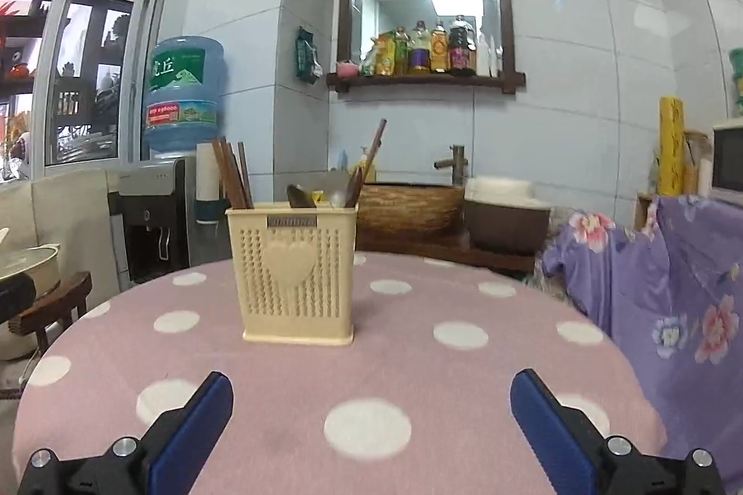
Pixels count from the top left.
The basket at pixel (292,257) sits 35.8 centimetres from the camera.
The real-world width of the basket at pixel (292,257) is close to 13.0 centimetres.
